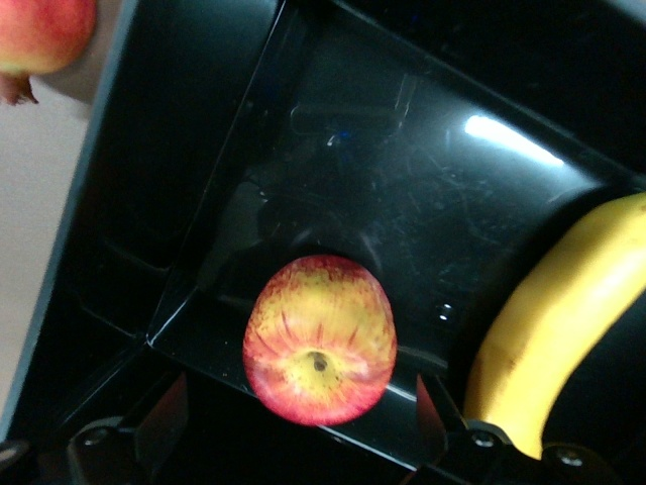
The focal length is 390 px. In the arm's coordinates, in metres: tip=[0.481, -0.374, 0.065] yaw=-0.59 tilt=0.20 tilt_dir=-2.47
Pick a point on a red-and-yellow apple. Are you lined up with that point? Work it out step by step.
Red-and-yellow apple: at (320, 337)
Spot straight below the gripper: (302, 392)
Error right in the image ≈ 0.009 m
Error up in the image ≈ 0.026 m
Image right, in the arm's axes = (cos(yaw), sin(yaw)) = (cos(-0.59), sin(-0.59)) = (0.831, -0.556)
Image up, in the arm's axes = (-sin(yaw), cos(yaw)) = (0.556, 0.831)
Move = error right × image right + error up × image up = 0.009 × (0.831, -0.556) + 0.026 × (0.556, 0.831) = (0.022, 0.017) m
Target = tip + move = (0.481, -0.374) + (0.022, 0.017) = (0.503, -0.357) m
Length of the move = √(0.022² + 0.017²) = 0.028 m
Lined up (within 0.02 m)? 0.028 ≥ 0.02, so no
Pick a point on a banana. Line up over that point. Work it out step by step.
Banana: at (560, 348)
Spot straight below the gripper: (302, 392)
Error right in the image ≈ 0.120 m
Error up in the image ≈ 0.007 m
Image right, in the arm's axes = (cos(yaw), sin(yaw)) = (cos(-0.59), sin(-0.59)) = (0.831, -0.556)
Image up, in the arm's axes = (-sin(yaw), cos(yaw)) = (0.556, 0.831)
Move = error right × image right + error up × image up = 0.120 × (0.831, -0.556) + 0.007 × (0.556, 0.831) = (0.104, -0.061) m
Target = tip + move = (0.481, -0.374) + (0.104, -0.061) = (0.585, -0.435) m
Length of the move = √(0.104² + (-0.061)²) = 0.121 m
Lined up before moving (within 0.02 m)? 0.121 ≥ 0.02, so no
